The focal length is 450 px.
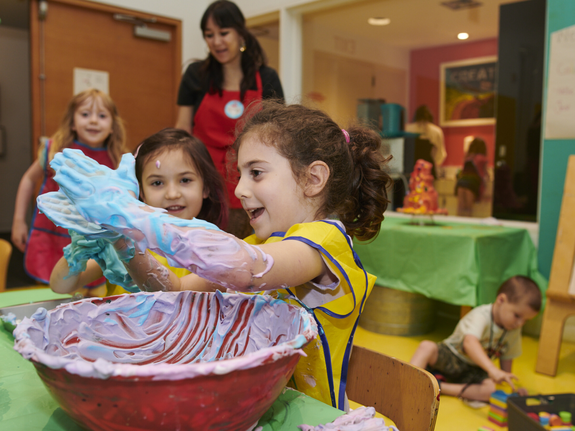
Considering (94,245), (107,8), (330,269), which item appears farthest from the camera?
(107,8)

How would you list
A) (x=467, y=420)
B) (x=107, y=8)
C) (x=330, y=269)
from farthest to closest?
(x=107, y=8)
(x=467, y=420)
(x=330, y=269)

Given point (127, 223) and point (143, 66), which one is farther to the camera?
point (143, 66)

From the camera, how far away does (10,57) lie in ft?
18.8

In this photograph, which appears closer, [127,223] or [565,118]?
[127,223]

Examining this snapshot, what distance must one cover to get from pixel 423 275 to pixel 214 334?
1.84m

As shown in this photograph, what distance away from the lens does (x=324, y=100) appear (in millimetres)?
3561

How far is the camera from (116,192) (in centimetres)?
53

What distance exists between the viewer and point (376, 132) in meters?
0.99

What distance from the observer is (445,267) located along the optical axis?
2.22 meters

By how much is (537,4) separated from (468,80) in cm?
57

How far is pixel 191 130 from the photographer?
2072 mm

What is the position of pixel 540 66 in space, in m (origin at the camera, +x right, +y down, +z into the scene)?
(1.38, -0.81, 2.47)

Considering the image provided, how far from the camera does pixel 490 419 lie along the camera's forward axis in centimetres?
167

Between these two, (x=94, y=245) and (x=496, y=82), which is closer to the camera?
(x=94, y=245)

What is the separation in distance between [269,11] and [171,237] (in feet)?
11.3

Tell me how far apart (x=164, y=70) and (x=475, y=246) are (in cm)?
288

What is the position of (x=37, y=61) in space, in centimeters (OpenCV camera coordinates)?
(-177, -109, 321)

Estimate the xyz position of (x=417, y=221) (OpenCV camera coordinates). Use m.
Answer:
(0.77, 0.03, 2.68)

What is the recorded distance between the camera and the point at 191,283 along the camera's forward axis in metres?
0.92

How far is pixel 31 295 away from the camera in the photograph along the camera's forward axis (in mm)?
1156

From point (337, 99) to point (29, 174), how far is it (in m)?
2.22

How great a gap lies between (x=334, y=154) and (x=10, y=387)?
63 centimetres
